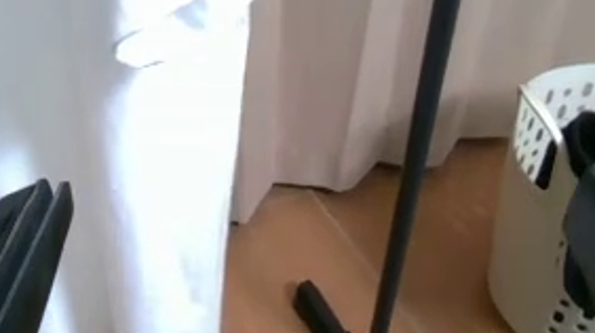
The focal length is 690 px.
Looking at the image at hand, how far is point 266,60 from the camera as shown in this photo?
3.494 feet

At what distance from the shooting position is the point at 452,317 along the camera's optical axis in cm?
106.5

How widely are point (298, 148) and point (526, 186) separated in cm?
43.1

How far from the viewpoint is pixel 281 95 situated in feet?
3.735

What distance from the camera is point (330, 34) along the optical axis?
106.1 centimetres

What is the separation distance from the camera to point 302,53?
1090mm

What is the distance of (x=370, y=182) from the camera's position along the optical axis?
1.323m

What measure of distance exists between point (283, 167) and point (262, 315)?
28.8cm

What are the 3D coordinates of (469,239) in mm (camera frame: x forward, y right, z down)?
(1210, 298, 128)

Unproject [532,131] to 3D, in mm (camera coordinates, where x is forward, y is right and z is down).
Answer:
(862, 286, -41)

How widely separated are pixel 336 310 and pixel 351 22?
438mm

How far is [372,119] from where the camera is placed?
1.193 meters

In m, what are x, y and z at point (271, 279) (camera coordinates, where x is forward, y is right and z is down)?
(1.111, -0.044, 0.184)

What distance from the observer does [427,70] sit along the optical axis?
0.612 m

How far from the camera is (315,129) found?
1171mm
